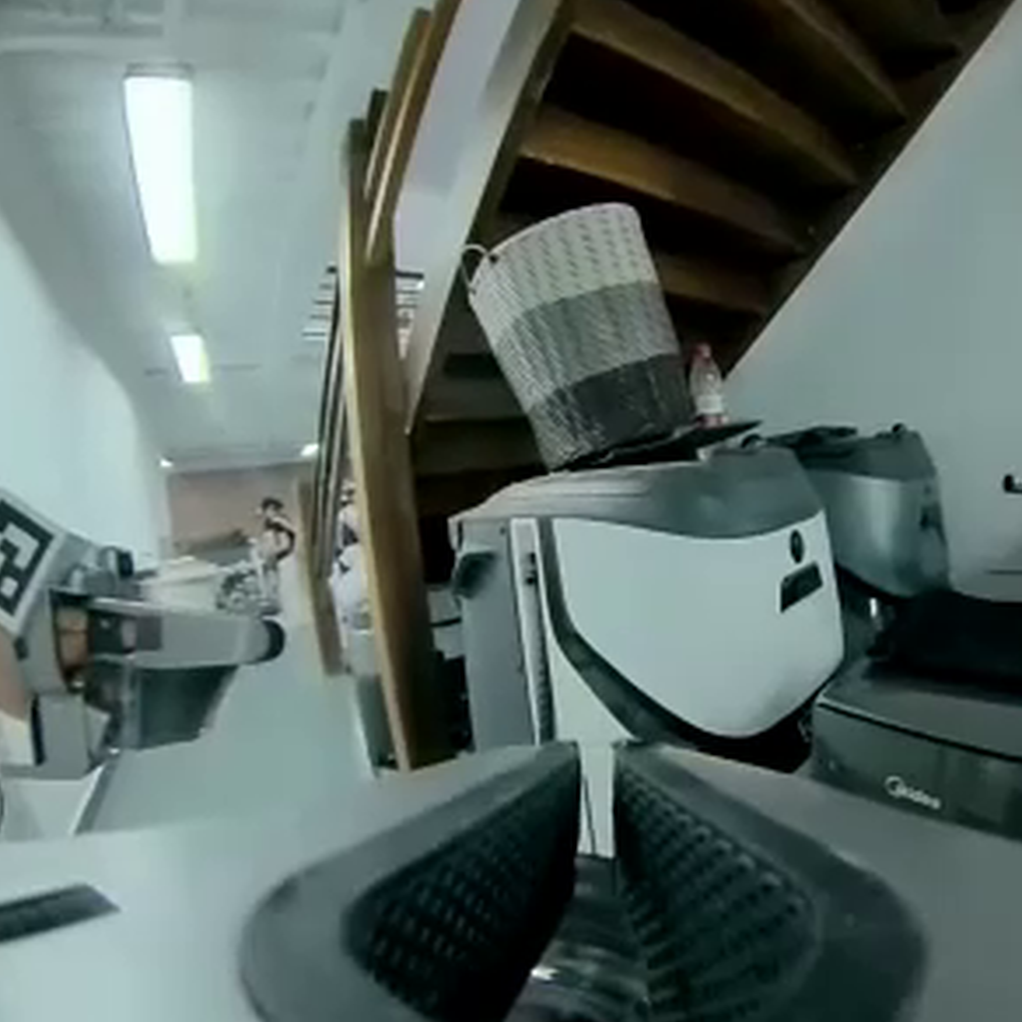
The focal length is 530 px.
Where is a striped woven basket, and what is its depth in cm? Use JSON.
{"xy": [572, 313], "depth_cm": 90.5}
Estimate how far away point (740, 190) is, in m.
1.46
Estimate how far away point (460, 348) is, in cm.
139.0
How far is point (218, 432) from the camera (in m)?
4.40
